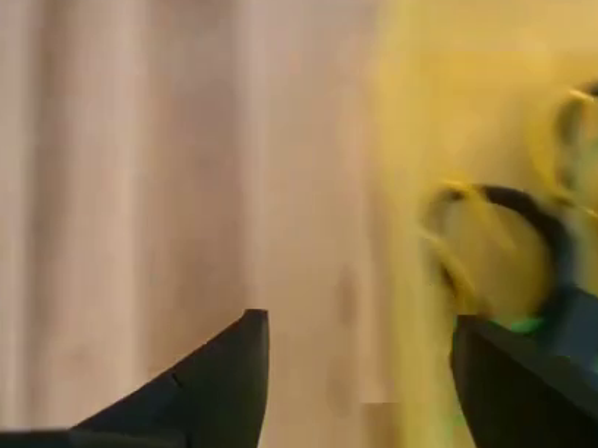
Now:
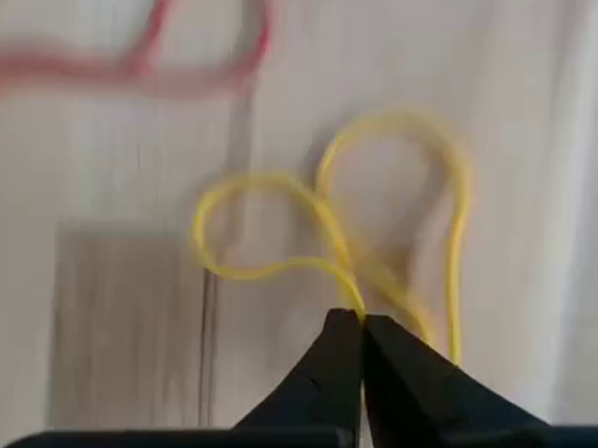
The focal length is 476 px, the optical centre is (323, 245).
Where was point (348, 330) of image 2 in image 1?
on the gripper
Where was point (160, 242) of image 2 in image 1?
out of view
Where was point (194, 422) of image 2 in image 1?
out of view
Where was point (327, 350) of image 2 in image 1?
on the gripper
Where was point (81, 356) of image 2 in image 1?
out of view
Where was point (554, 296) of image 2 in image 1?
out of view
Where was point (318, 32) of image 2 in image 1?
out of view
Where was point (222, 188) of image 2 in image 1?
out of view
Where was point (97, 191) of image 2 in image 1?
out of view
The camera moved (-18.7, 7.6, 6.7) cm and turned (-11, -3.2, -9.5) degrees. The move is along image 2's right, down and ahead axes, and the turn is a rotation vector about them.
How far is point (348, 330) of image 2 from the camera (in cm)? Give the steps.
Match in image 1: it moves with the camera, so can't triangulate
Depth: about 9.2 cm
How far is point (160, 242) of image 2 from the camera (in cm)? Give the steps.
Match in image 1: out of view, so can't triangulate
Depth: about 11.7 cm
